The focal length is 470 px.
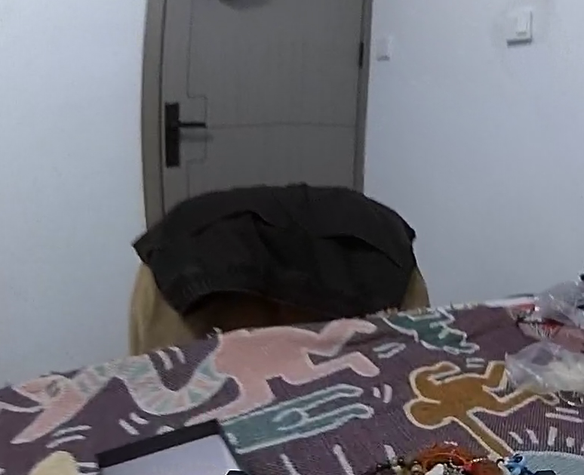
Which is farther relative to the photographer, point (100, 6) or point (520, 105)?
point (100, 6)

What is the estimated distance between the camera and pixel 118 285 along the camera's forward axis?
170.1 cm

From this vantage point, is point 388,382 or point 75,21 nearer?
point 388,382

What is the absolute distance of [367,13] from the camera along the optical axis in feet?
5.893

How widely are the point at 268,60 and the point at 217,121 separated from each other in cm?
30.3

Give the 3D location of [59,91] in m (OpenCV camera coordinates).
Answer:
(-0.840, -0.561, 1.472)

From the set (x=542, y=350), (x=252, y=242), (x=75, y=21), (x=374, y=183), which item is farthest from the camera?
(x=374, y=183)

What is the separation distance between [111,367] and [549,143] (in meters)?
1.054

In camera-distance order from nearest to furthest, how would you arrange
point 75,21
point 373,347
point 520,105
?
1. point 373,347
2. point 520,105
3. point 75,21

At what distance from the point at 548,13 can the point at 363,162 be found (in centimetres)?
105.8

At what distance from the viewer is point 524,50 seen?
1.065m

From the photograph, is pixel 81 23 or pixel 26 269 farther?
pixel 26 269

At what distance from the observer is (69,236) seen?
1.593 m

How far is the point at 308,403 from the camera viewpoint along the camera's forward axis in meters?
0.451

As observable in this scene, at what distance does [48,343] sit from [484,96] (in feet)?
5.693

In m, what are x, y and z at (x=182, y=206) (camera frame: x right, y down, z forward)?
(-0.194, -0.060, 0.809)

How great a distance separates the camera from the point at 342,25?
1.772 m

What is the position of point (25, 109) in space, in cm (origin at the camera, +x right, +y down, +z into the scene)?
(-96.3, -50.9, 143.4)

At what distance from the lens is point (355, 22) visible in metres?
1.787

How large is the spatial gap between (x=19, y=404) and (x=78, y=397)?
0.077 m

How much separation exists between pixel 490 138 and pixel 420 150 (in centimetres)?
34.6

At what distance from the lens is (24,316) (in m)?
1.572

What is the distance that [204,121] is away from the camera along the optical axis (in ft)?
5.526
